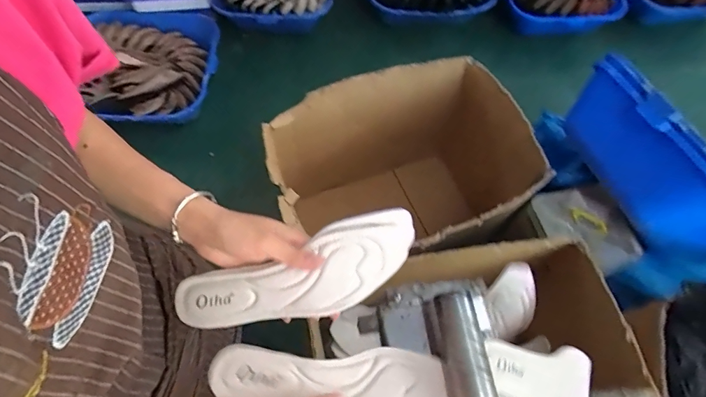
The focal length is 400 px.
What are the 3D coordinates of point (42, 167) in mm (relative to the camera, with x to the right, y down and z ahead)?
(-180, -18, 234)

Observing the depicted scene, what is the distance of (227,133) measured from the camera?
2187 mm

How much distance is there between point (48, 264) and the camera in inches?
9.59

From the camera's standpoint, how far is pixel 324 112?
1.19m

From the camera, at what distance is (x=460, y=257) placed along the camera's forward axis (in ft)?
2.90

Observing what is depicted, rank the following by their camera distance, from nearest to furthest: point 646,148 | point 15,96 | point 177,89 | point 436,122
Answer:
point 15,96 → point 646,148 → point 436,122 → point 177,89

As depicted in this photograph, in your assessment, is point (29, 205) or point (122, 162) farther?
point (122, 162)

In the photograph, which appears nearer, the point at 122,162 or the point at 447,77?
the point at 122,162

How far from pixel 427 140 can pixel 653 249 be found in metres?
0.73

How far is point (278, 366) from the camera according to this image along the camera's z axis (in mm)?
370

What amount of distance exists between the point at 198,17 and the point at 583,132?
5.018 ft

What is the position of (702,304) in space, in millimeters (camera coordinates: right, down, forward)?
(791, 240, 912)

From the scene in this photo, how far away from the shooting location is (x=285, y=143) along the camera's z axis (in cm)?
118.8

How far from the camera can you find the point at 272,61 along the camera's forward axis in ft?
6.34

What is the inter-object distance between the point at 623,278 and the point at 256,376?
1.17 m

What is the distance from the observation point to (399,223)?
37.8 centimetres

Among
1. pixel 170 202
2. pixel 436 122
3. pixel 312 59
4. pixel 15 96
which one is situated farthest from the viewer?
pixel 312 59

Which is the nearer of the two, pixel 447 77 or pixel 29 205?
pixel 29 205

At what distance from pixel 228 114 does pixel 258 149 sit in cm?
24.1

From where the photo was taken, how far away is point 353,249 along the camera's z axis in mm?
371

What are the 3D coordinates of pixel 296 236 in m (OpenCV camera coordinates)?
(-0.052, 0.035, 0.368)

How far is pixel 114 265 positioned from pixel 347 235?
0.18 meters

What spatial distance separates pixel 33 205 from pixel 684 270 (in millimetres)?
1530
